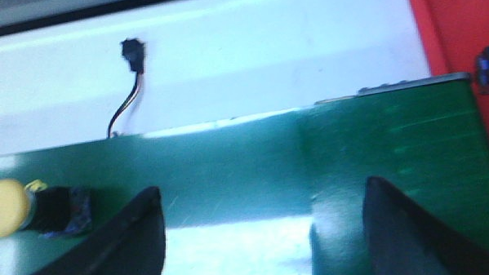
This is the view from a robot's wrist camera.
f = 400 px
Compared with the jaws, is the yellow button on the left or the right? left
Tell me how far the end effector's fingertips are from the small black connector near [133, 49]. 34.5 cm
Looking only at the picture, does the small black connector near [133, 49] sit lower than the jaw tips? no
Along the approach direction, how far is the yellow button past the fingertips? 11.0 cm
